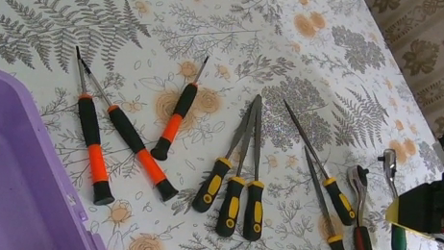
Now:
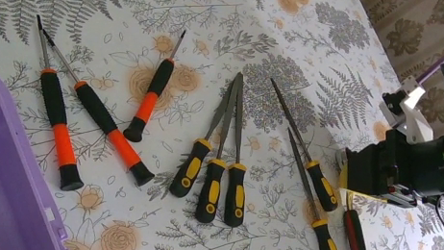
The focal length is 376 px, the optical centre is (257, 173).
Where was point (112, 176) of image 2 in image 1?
[140, 192]
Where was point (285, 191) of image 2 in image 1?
[302, 208]
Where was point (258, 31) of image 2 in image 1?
[276, 54]
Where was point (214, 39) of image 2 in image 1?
[235, 64]
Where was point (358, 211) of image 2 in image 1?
[372, 227]
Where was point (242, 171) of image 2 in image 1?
[260, 188]
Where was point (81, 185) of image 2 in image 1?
[112, 200]
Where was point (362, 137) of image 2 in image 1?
[378, 155]
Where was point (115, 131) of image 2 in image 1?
[143, 150]
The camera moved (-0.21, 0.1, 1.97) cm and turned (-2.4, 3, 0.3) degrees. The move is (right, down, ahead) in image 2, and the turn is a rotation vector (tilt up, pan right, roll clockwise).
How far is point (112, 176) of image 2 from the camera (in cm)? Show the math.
In image 1: (140, 192)
Lens distortion: small
Corrected for the turn = (140, 192) rotated by (2.4, -3, -0.3) degrees = (118, 177)
Parallax in x = 118 - 112 = 6 px, too small to triangulate
Estimated depth ~ 29.8 cm
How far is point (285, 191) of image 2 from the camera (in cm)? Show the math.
In image 1: (302, 208)
Lens distortion: small
Corrected for the turn = (302, 208) rotated by (2.4, -3, -0.3) degrees = (282, 192)
Parallax in x = 282 - 285 = -3 px, too small to triangulate
Estimated depth ~ 40.7 cm
